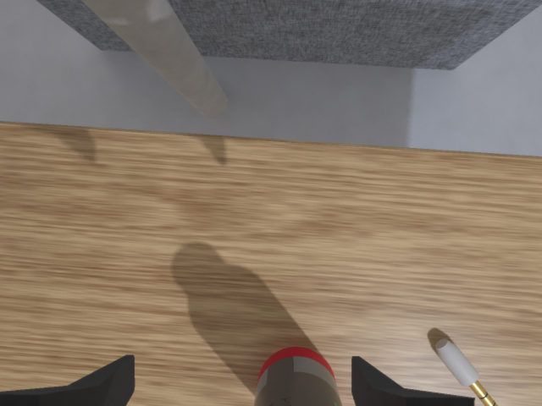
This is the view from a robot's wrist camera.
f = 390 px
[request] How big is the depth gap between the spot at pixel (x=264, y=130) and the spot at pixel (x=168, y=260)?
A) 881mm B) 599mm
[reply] A
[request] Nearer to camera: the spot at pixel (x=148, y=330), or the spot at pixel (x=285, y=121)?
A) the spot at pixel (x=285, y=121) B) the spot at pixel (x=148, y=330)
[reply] B
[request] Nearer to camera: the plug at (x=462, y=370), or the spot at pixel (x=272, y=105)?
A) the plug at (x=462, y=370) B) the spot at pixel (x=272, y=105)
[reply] A
